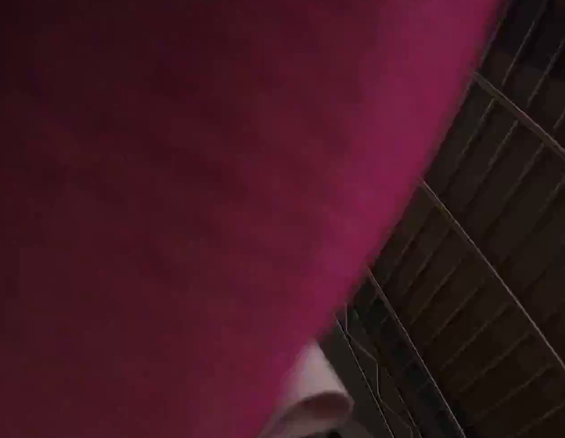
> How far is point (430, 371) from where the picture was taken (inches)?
It's 11.8 inches away.
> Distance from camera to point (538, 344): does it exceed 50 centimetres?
No
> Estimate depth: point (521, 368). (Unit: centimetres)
Roughly 23.3 centimetres.
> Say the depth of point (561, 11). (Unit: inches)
Depth: 7.7 inches.
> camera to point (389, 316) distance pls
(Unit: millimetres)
Roughly 338 millimetres.
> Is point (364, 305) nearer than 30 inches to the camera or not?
Yes
